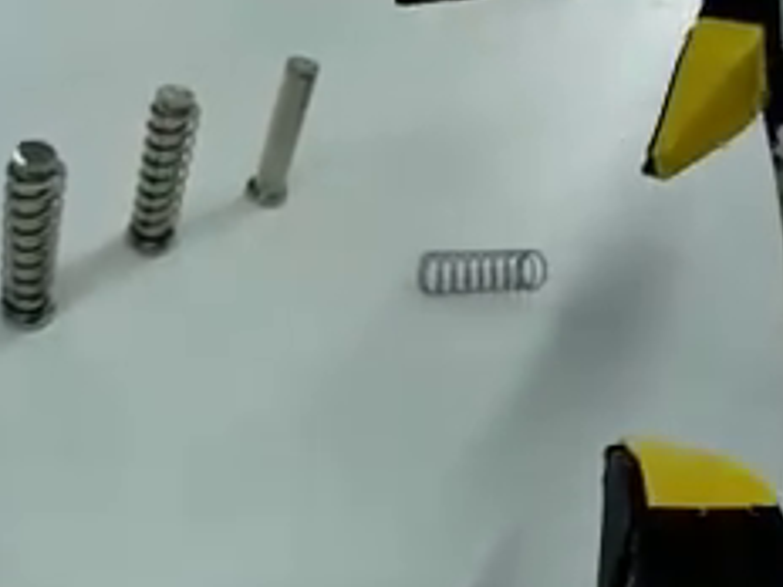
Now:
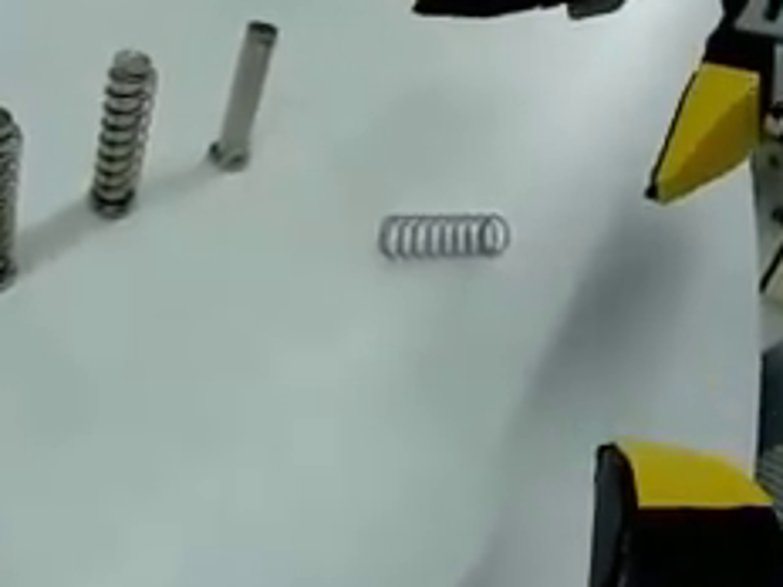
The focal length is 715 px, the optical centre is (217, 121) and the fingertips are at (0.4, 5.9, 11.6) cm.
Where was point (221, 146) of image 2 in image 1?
[258, 182]
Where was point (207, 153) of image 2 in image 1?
[245, 189]
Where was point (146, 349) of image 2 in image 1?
[187, 386]
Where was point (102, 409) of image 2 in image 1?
[142, 447]
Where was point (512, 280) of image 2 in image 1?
[548, 312]
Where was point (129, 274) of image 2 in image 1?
[167, 311]
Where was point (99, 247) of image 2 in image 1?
[137, 284]
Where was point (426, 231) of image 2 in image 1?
[466, 266]
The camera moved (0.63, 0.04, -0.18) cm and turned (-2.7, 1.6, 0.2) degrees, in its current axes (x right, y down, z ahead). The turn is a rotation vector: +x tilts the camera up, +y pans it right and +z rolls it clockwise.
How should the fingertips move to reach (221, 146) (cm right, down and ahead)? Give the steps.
Same point in image 1: (258, 182)
Lens distortion: small
Corrected for the turn = (258, 182) rotated by (2.7, -1.6, -0.2) degrees = (238, 148)
Shift in x = 238 - 221 = 17 px
Pixels from centre = 238 - 217 = 21 px
Depth = (focal length · move right - pixels from centre · move ahead) / shift = (715 · 0.63 - 21 · (-0.18)) / 17 = (450.45 - (-3.78)) / 17 = 454.23 / 17 = 26.7 cm
Right of the camera = (x - centre x) · depth / focal length = (221 - 217) · 26.7 / 715 = 0.1 cm
Down from the camera = (y - centre y) · depth / focal length = (146 - 121) · 26.7 / 715 = 0.9 cm
From the fingertips = (right, down, depth) - fingertips = (0.1, 0.9, 26.7) - (0.4, 5.9, 11.6) = (-0.3, -5.0, 15.1) cm
Would the fingertips close on that exact spot? no
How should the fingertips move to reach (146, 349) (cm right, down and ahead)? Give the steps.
Same point in image 1: (187, 386)
Lens distortion: small
Corrected for the turn = (187, 386) rotated by (2.7, -1.6, -0.2) degrees = (168, 349)
Shift in x = 168 - 146 = 22 px
Pixels from centre = 168 - 217 = -49 px
Depth = (focal length · move right - pixels from centre · move ahead) / shift = (715 · 0.63 - (-49) · (-0.18)) / 22 = (450.45 - 8.82) / 22 = 441.63 / 22 = 20.1 cm
Right of the camera ≈ -2.0 cm
Down from the camera ≈ 6.6 cm
From the fingertips = (right, down, depth) - fingertips = (-2.0, 6.6, 20.1) - (0.4, 5.9, 11.6) = (-2.4, 0.7, 8.5) cm
Would the fingertips close on that exact spot? no
